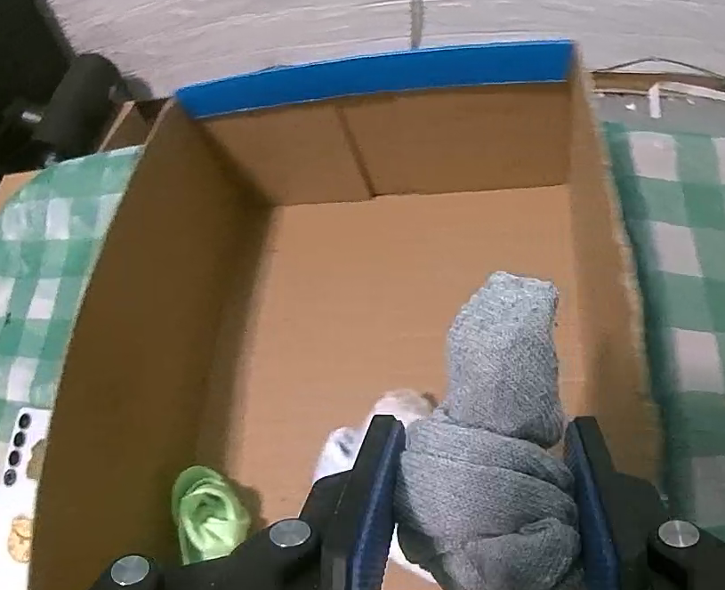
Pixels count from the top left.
how far away is the open cardboard box at (269, 303) from the camera in this shot
(in m) Round it.
0.33
Tell me the distance from the viewpoint to the point at (513, 291). (in m) Round it.
0.12
Please report the distance between the lens and the grey rolled sock at (496, 445). (in m) Round it.
0.10
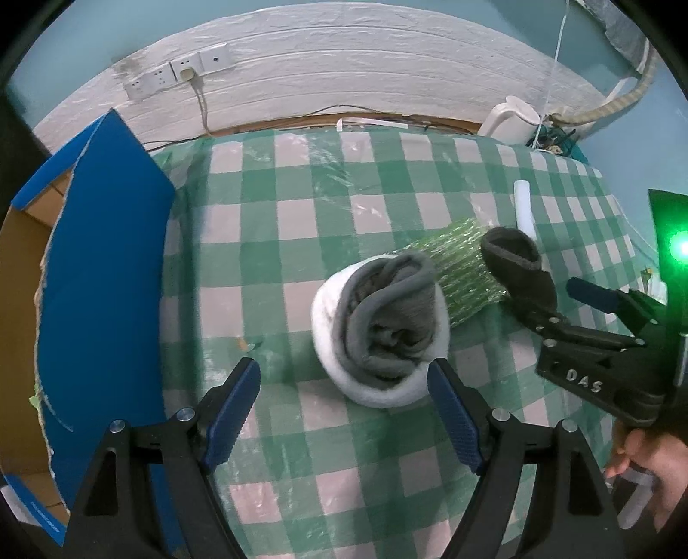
how far away is the point at (270, 432) from the camera in this shot
(in m) Round it.
0.15
Tell me the distance from the viewpoint to the point at (533, 182). (in m) Round it.
0.23
Please report the distance between the lens and the point at (213, 129). (in m) Round it.
0.65
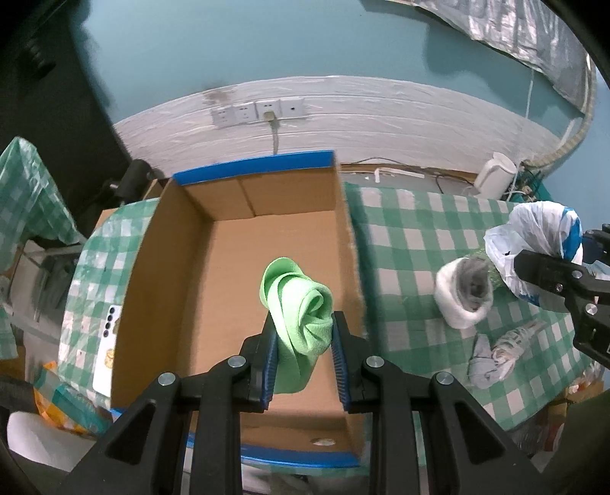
how far away is the point at (412, 88) from the camera in this shot
(in m) Round it.
0.57
Tell me the distance from the viewpoint to the open cardboard box at (183, 267). (in m) Round it.
0.30
Please report the distance between the lens and the grey core at (463, 301). (in m) Round it.
0.22
